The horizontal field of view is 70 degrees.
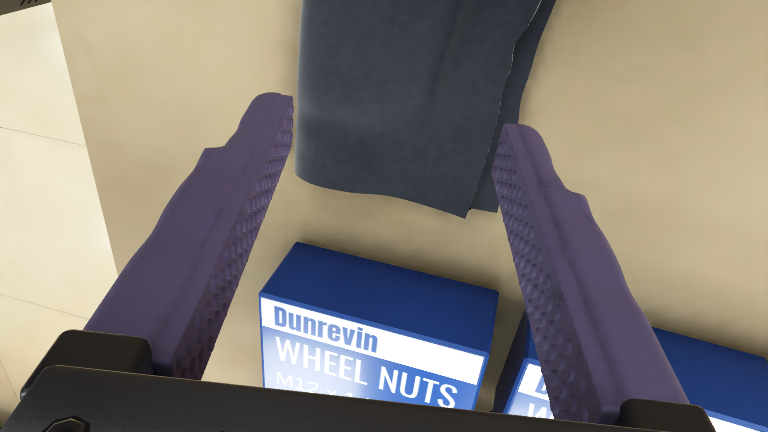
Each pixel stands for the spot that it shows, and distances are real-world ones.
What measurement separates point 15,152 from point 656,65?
5.012 ft

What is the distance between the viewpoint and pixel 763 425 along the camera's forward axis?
243 mm

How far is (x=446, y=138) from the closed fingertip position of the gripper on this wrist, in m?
0.10

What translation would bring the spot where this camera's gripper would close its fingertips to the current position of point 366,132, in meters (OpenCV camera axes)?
(-0.012, -0.015, 0.094)

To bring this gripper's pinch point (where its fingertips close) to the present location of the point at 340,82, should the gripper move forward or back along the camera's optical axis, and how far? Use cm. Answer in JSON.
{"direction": "forward", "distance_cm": 7.8}

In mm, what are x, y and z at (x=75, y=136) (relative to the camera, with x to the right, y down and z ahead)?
(-712, -184, 1278)

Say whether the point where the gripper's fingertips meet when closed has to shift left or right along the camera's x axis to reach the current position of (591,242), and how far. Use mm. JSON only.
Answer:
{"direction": "right", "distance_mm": 39}

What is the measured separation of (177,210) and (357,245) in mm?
210

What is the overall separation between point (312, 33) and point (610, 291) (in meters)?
0.18

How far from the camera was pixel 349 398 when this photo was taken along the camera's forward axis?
0.06 m

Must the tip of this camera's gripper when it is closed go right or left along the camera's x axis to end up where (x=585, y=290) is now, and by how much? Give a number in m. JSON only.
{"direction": "right", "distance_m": 0.033}

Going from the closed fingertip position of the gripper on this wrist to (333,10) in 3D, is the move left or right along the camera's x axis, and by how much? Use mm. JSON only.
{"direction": "left", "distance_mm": 24}

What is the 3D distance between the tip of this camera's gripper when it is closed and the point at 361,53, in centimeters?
8.5

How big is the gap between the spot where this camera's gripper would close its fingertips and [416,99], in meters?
0.09

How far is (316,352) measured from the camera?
0.29 metres

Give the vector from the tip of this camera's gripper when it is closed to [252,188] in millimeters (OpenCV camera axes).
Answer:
(-32, 19, -48)

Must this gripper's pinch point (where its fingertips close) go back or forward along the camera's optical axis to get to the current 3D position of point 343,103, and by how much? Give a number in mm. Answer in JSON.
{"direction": "forward", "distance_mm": 84}

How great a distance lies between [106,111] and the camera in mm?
313

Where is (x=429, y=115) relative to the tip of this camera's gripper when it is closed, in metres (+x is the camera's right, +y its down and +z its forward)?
(0.017, -0.022, 0.088)

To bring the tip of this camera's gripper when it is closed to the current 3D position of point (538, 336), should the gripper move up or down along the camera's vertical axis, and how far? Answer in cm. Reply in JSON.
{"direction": "down", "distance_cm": 4.8}
